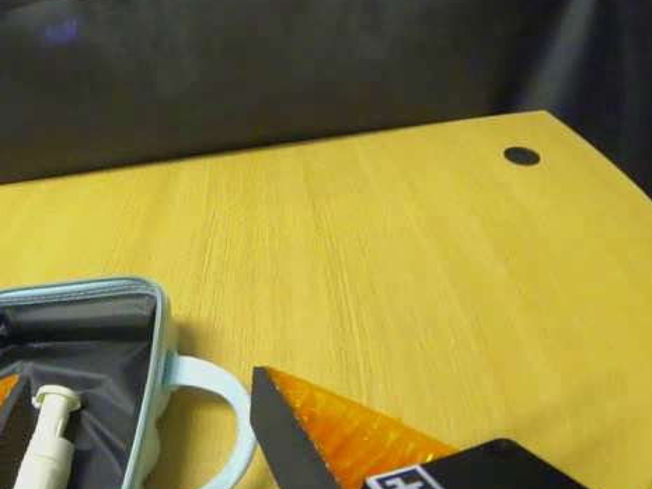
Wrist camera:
- the spot at column 219, row 443 observed depth: 32 cm
- the wooden table at pixel column 429, row 308 distance from viewpoint: 43 cm
- which nearer the spot at column 262, row 0 vs the spot at column 86, row 308: The spot at column 86, row 308
- distance from camera to the spot at column 240, row 105: 62 cm
- greater camera distance (the spot at column 370, row 189, the spot at column 174, row 264): The spot at column 370, row 189
- the spot at column 408, row 164 depth estimate: 64 cm
- Euclidean distance the wooden table at pixel column 429, row 308 to the spot at column 86, row 308: 32 cm
- Distance (the spot at column 219, row 443, the spot at column 370, row 189): 40 cm
